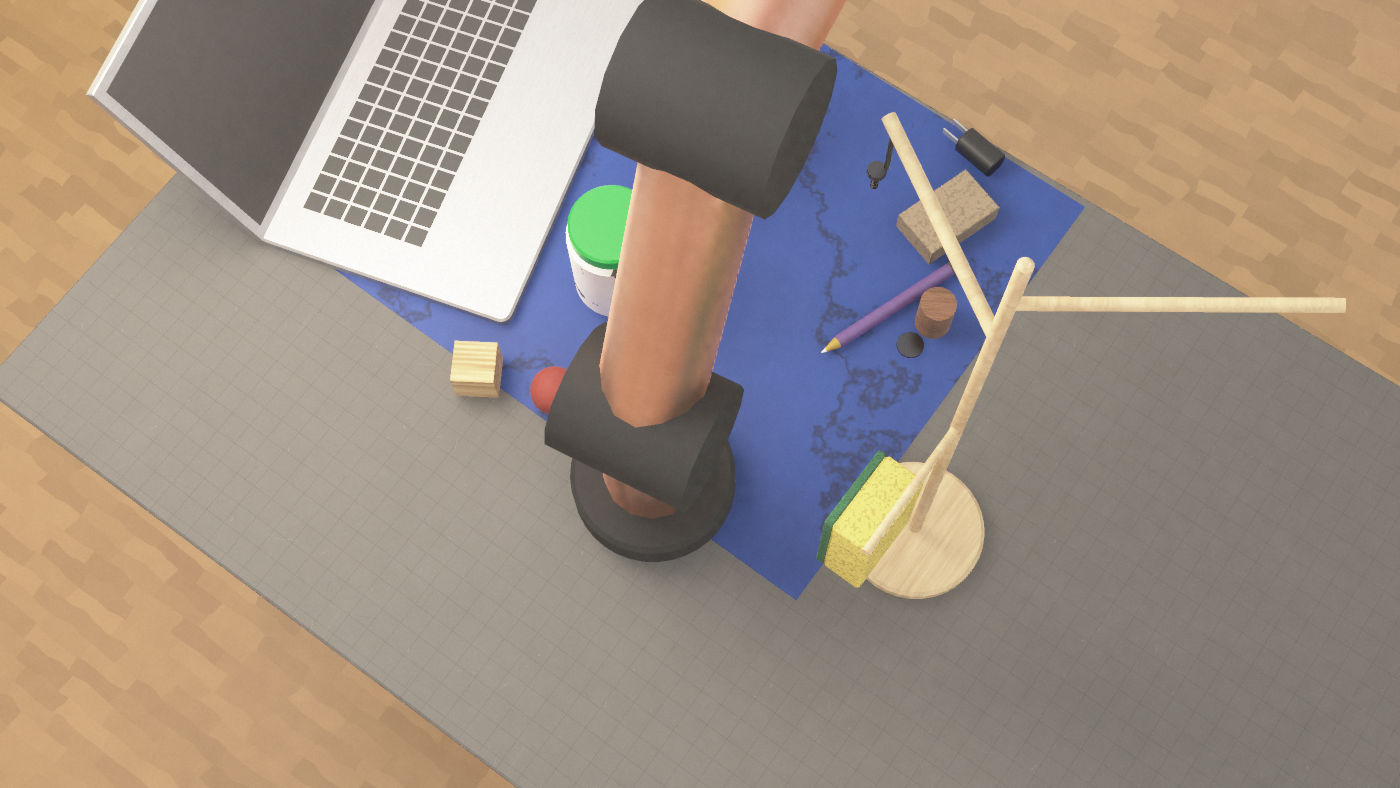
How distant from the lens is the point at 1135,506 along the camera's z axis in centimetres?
129.9

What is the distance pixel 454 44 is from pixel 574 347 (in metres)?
0.309

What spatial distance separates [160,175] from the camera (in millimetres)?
2406

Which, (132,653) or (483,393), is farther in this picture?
(132,653)

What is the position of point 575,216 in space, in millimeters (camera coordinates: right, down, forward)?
(-98, -140, 1273)

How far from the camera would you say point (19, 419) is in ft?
7.468

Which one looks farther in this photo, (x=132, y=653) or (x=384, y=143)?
(x=132, y=653)

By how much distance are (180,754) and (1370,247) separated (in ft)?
5.928

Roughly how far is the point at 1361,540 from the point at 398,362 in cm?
79.8

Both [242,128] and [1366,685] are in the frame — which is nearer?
[1366,685]

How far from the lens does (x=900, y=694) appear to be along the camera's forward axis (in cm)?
125.0

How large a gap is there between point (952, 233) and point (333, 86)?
716 mm

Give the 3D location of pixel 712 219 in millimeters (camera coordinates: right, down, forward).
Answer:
(7, -104, 960)

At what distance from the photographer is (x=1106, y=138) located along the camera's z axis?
2.405m

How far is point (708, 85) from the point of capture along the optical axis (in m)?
0.893

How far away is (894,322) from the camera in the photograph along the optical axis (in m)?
1.356

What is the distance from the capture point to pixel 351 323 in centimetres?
136.4
